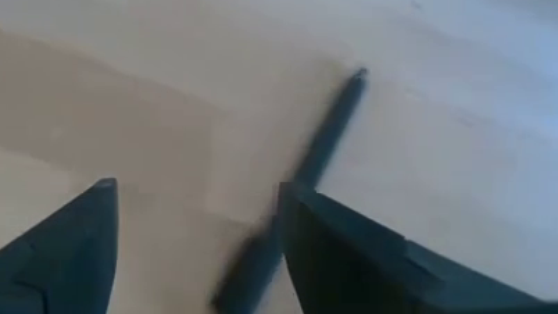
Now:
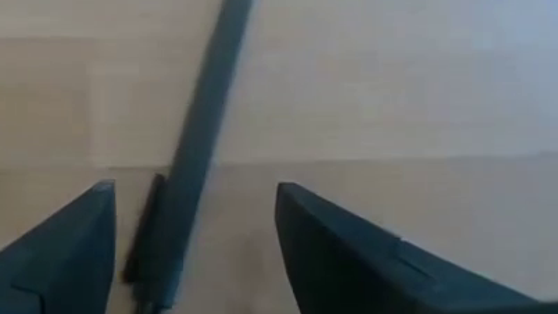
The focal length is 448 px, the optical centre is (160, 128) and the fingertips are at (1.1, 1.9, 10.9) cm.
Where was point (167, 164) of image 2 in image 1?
[259, 226]
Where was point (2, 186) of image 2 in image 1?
[136, 205]
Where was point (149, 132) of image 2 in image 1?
[249, 195]
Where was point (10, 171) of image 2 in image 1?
[141, 194]
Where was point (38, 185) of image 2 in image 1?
[159, 213]
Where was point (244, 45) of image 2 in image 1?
[336, 152]
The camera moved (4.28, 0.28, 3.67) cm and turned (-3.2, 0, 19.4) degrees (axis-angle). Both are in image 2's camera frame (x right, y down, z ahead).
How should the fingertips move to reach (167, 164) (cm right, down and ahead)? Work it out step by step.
In image 1: (259, 226)
Lens distortion: small
Without the rotation = (259, 226) rotated by (3.2, 0, -19.4) degrees = (281, 163)
Parallax in x = 281 - 167 = 114 px
Pixels from centre = 281 - 160 = 121 px
Depth = (focal length * move right - pixels from centre * move ahead) / parallax = (448 * 4.28 - 121 * 3.67) / 114 = (1917.44 - 444.07) / 114 = 1473.37 / 114 = 12.9 cm
Right of the camera = (x - centre x) * depth / focal length = (167 - 160) * 12.9 / 448 = 0.2 cm
Down from the camera = (y - centre y) * depth / focal length = (164 - 128) * 12.9 / 448 = 1.0 cm
Offset = (right, down, depth) - fingertips = (0.2, 1.0, 12.9) - (1.1, 1.9, 10.9) = (-0.9, -0.9, 2.0) cm
Between the fingers? no
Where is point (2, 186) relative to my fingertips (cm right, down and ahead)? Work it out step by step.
In image 1: (136, 205)
Lens distortion: small
Without the rotation = (136, 205) rotated by (3.2, 0, -19.4) degrees = (159, 183)
Parallax in x = 159 - 2 = 157 px
Pixels from centre = 159 - 160 = -1 px
Depth = (focal length * move right - pixels from centre * move ahead) / parallax = (448 * 4.28 - (-1) * 3.67) / 157 = (1917.44 - (-3.67)) / 157 = 1921.11 / 157 = 12.2 cm
Right of the camera = (x - centre x) * depth / focal length = (2 - 160) * 12.2 / 448 = -4.3 cm
Down from the camera = (y - centre y) * depth / focal length = (186 - 128) * 12.2 / 448 = 1.6 cm
Offset = (right, down, depth) - fingertips = (-4.3, 1.6, 12.2) - (1.1, 1.9, 10.9) = (-5.4, -0.3, 1.3) cm
Between the fingers? no
